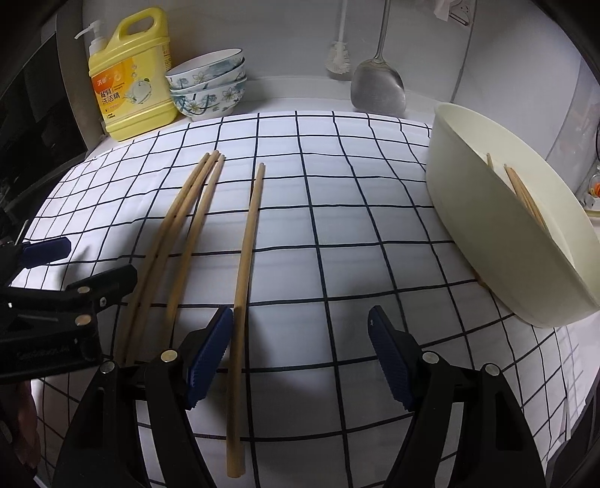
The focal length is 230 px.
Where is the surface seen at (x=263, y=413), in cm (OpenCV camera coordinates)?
(-1.9, 8.0, 9.7)

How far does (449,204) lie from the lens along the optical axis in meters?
0.151

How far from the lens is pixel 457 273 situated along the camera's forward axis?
149 millimetres

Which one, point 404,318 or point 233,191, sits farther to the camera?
point 233,191

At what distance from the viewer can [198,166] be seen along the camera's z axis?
20.3 cm

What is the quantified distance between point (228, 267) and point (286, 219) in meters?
0.056

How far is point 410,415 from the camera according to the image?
9.5cm

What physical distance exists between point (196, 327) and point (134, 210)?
0.137m

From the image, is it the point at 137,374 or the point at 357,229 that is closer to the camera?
the point at 137,374

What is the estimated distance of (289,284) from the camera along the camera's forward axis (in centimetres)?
14.0

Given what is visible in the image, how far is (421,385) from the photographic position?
6.1 centimetres

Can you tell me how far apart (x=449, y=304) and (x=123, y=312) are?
22.4 centimetres

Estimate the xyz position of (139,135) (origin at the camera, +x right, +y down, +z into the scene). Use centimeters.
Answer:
(-27.0, -20.2, 27.7)

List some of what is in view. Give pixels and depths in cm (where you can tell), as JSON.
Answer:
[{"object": "white brush", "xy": [339, 56]}, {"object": "cream basin", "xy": [488, 233], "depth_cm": 11.7}, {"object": "metal spatula", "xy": [379, 90], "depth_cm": 26.8}]

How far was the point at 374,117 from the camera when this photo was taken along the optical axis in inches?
10.08

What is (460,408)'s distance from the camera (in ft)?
0.304

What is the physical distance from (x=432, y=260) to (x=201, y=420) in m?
0.185
